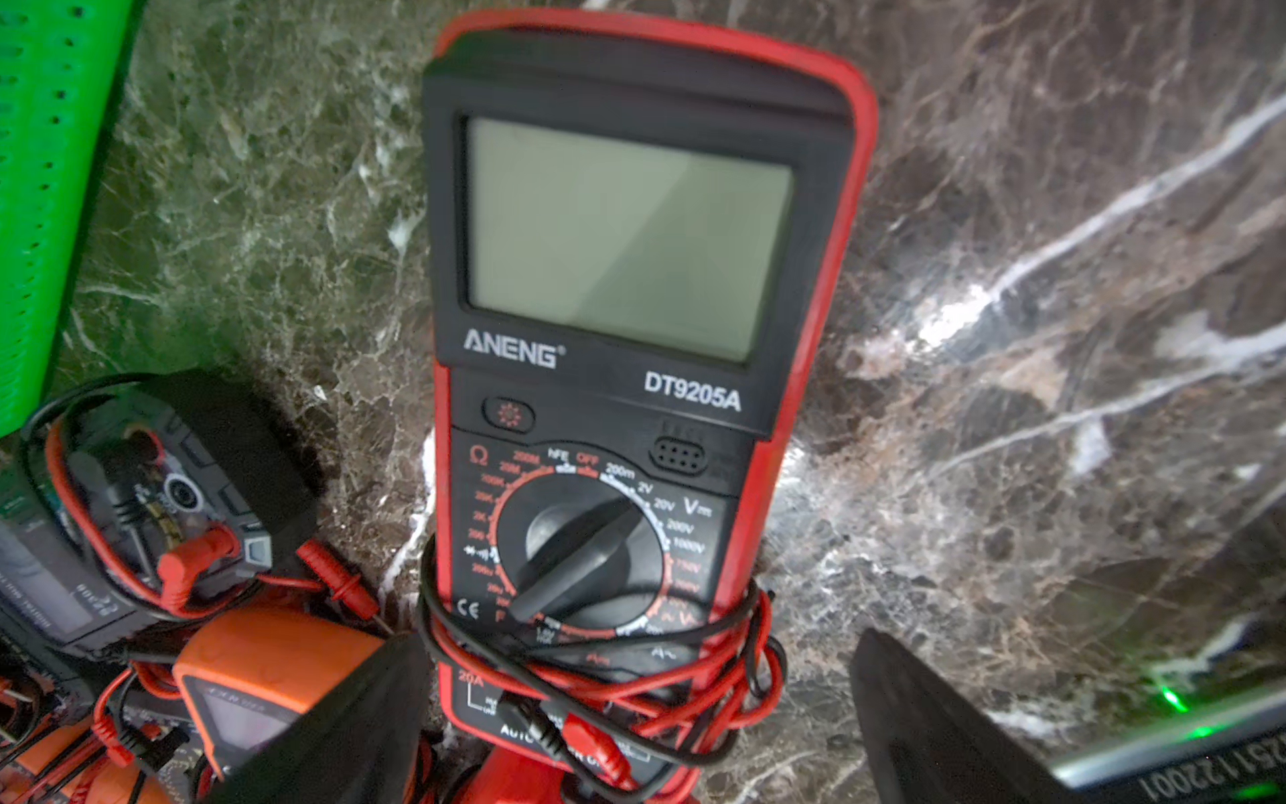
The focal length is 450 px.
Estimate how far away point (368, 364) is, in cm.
15.1
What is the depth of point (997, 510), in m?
0.124
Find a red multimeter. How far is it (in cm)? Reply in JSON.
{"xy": [650, 157], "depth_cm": 7.7}
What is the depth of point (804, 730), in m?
0.168
